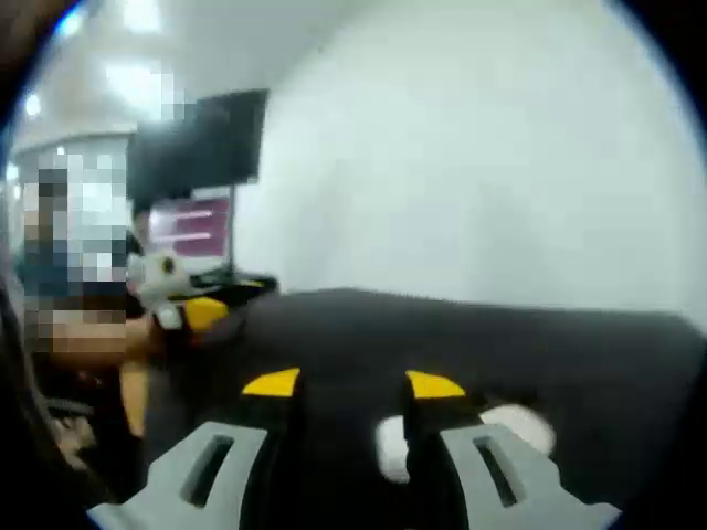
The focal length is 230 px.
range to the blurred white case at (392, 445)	127 millimetres
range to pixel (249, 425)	58 millimetres
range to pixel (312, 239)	1150 millimetres
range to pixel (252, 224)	1788 millimetres
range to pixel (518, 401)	146 millimetres
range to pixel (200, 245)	693 millimetres
